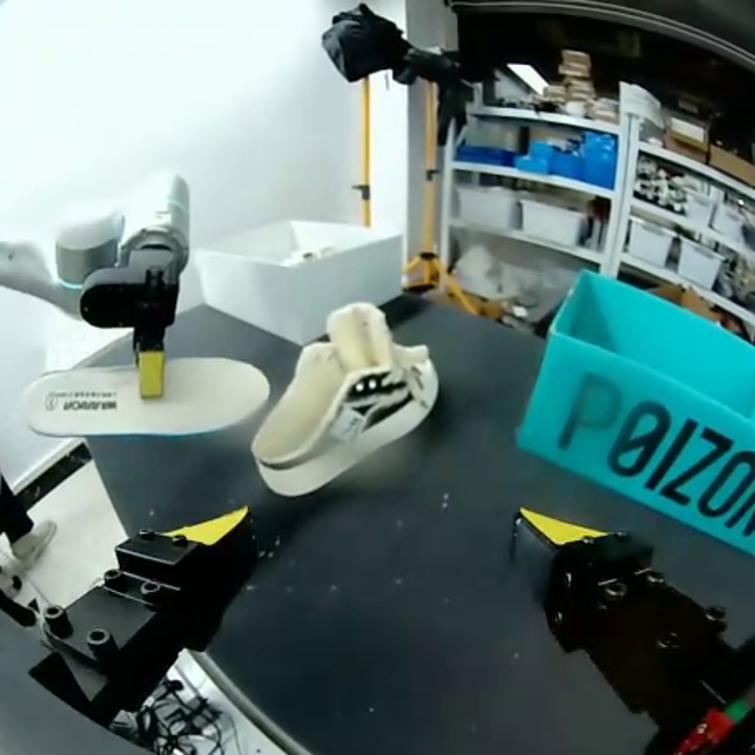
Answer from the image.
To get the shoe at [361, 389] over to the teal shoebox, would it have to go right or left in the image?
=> right
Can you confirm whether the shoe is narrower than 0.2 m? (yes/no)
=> yes
